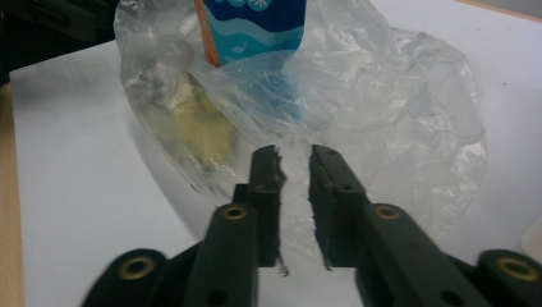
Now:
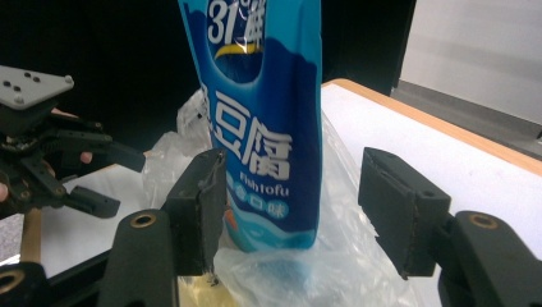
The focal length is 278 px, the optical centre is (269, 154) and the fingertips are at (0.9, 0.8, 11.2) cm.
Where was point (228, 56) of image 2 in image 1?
out of view
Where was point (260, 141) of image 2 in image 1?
out of view
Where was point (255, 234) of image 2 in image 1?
[237, 50]
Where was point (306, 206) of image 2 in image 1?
out of view
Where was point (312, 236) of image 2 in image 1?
[300, 35]
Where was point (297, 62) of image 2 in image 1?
out of view
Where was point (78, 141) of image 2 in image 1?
out of view
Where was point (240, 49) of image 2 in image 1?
out of view
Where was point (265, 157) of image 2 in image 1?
out of view
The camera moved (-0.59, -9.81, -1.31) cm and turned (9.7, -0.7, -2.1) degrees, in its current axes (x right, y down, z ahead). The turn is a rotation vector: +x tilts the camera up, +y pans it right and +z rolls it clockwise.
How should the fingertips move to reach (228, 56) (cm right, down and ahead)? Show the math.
Same point in image 1: out of view, so can't triangulate
Depth by eye ≈ 17.1 cm
Right of the camera = (x - centre x) · depth / focal length = (228 - 269) · 17.1 / 278 = -2.5 cm
Down from the camera = (y - centre y) · depth / focal length = (56 - 154) · 17.1 / 278 = -6.0 cm
From the fingertips = (right, down, depth) - fingertips = (-2.5, -6.0, 17.1) - (0.9, 0.8, 11.2) = (-3.4, -6.8, 5.9) cm
Between the fingers? no
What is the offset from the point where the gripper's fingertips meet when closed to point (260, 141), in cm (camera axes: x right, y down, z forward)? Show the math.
Same point in image 1: out of view, so can't triangulate
Depth by eye ≈ 15.9 cm
Right of the camera = (x - centre x) · depth / focal length = (260 - 269) · 15.9 / 278 = -0.5 cm
Down from the camera = (y - centre y) · depth / focal length = (141 - 154) · 15.9 / 278 = -0.7 cm
From the fingertips = (right, down, depth) - fingertips = (-0.5, -0.7, 15.9) - (0.9, 0.8, 11.2) = (-1.4, -1.5, 4.7) cm
Between the fingers? no
